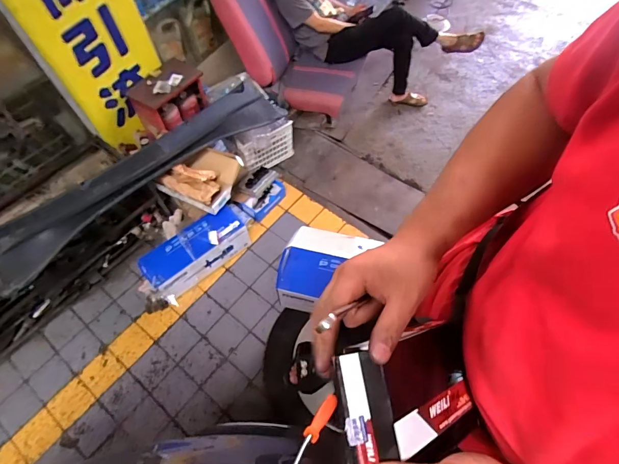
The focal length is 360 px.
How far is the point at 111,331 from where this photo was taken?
5.393 ft

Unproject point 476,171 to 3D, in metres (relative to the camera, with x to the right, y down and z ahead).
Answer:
(0.160, -0.058, 0.342)

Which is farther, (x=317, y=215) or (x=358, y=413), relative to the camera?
(x=317, y=215)

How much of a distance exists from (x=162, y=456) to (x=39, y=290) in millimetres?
1467

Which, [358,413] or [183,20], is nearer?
[358,413]

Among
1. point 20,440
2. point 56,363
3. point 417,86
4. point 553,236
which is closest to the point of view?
point 553,236

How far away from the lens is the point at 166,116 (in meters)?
1.797

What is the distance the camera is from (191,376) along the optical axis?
5.039 ft

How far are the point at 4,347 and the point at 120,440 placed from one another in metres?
0.723

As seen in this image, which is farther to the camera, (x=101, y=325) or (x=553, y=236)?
(x=101, y=325)

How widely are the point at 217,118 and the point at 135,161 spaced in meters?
0.433

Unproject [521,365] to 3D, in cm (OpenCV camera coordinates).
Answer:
(17.9, 11.3, 30.2)

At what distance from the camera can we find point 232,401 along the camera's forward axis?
1.473 meters

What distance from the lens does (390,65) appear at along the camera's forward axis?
249.3cm

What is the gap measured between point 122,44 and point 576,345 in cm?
195.3

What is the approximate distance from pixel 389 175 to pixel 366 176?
5.46 inches

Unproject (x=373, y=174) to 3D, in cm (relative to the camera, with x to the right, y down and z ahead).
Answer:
(38.3, -34.6, 213.8)

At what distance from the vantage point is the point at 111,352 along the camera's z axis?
1596 mm

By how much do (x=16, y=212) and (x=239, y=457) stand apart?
1.702 m

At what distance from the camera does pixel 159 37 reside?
6.150 ft

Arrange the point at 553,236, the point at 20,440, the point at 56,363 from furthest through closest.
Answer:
the point at 56,363 > the point at 20,440 > the point at 553,236

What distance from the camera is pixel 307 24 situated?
80.55 inches

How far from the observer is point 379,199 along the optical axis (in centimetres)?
203.2
